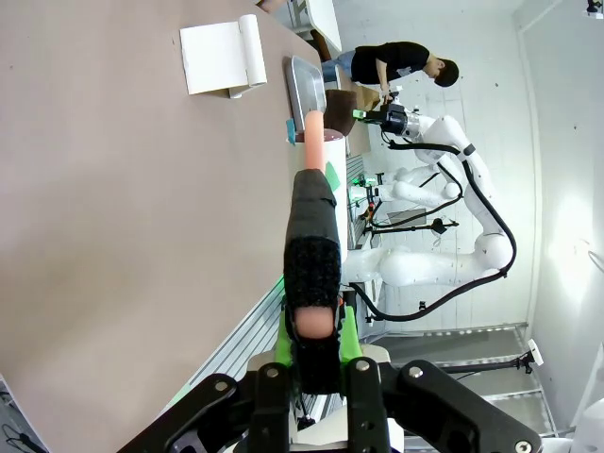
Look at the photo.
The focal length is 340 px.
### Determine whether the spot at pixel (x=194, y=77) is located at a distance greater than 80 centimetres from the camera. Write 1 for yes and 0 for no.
0

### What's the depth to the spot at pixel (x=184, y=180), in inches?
~16.4 inches.

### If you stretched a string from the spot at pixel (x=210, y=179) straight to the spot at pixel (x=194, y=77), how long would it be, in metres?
~0.149 metres.

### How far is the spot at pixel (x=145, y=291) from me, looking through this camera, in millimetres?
~339 millimetres.

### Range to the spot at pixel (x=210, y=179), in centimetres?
~47.3 centimetres.

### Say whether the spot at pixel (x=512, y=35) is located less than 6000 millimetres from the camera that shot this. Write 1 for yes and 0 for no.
1

